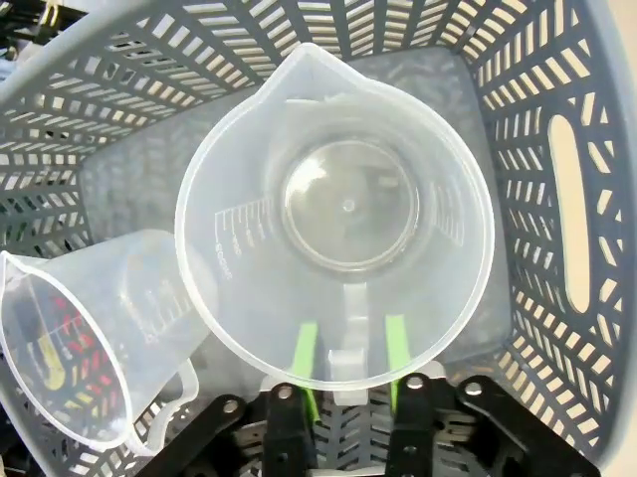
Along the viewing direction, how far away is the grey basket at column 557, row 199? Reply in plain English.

About 13.3 centimeters from the camera.

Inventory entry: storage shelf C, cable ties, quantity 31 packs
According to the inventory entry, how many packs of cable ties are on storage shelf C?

The entry lists 31 packs of cable ties.

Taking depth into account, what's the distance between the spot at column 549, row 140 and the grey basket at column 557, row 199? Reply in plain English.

Around 2.6 centimeters.

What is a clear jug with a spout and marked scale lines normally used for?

It is normally used for measuring and pouring liquids.

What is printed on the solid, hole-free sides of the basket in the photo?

The basket's sides are not solid; they are full of slots and holes.

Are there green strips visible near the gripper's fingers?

Yes, there are bright green strips near the gripper's fingers.

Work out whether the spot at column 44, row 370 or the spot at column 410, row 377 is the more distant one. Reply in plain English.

The spot at column 44, row 370 sits farther back.

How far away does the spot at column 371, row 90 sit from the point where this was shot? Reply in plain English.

Somewhere near 9.3 centimeters.

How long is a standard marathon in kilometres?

About 42.2 kilometres

